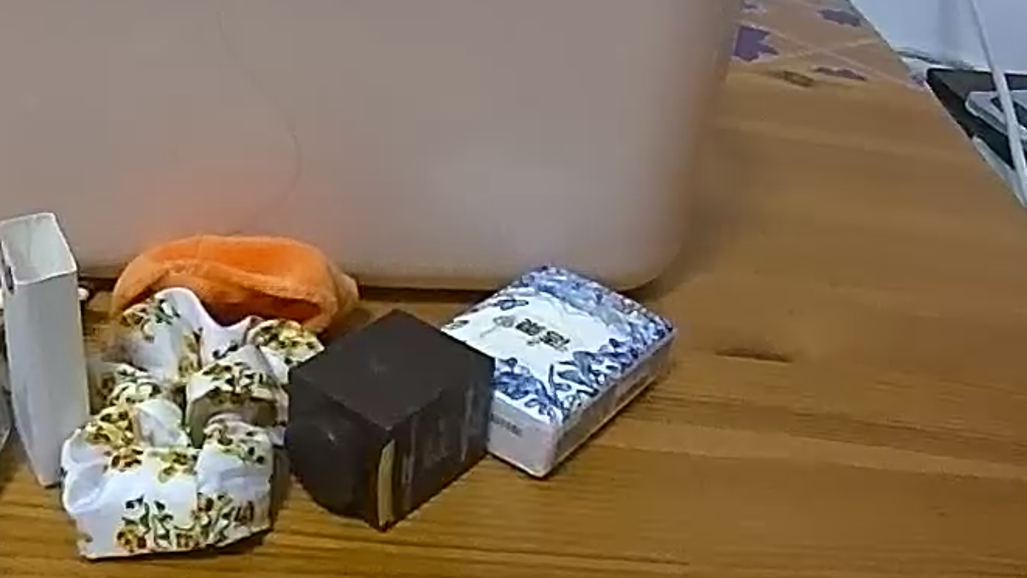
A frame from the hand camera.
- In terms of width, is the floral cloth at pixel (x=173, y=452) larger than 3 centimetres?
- Yep.
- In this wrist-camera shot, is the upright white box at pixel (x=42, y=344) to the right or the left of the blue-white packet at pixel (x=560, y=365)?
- Left.
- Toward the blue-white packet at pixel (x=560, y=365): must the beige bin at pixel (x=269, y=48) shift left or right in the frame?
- Right.
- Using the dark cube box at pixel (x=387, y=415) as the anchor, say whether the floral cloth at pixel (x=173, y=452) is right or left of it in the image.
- Left.
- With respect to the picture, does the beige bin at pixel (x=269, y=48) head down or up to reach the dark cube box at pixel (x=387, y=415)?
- Down.
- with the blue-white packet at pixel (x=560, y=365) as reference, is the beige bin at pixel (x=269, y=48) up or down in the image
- Up.
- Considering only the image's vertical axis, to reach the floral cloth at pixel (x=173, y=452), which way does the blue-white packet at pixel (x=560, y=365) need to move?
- Down.
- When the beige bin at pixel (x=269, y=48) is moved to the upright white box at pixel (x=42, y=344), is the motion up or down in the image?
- Down.
